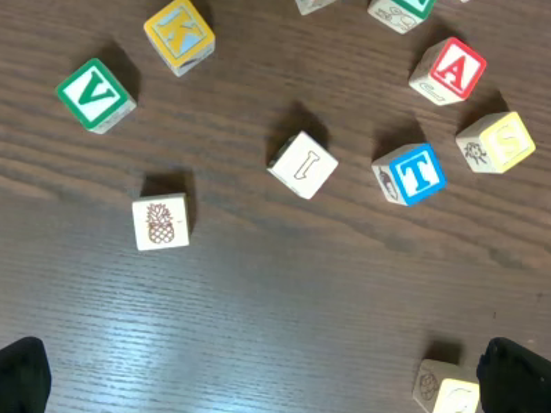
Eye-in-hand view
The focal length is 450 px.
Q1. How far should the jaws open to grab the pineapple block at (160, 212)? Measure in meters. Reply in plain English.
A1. A gripper closing on the pineapple block at (160, 212) needs an opening of about 0.031 meters.

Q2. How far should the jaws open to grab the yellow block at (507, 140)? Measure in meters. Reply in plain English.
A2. A gripper closing on the yellow block at (507, 140) needs an opening of about 0.028 meters.

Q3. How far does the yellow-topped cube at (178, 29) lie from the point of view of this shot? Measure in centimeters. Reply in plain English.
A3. Measured from the camera, the yellow-topped cube at (178, 29) is 25.3 centimeters away.

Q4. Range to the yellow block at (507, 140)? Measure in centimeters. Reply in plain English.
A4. The distance from the camera to the yellow block at (507, 140) is 28.5 centimeters.

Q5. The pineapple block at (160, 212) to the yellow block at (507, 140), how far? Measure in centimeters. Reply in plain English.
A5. The actual distance between the pineapple block at (160, 212) and the yellow block at (507, 140) is close to 22.1 centimeters.

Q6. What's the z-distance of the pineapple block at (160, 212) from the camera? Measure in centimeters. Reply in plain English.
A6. The pineapple block at (160, 212) appears at a camera distance of 26.2 centimeters.

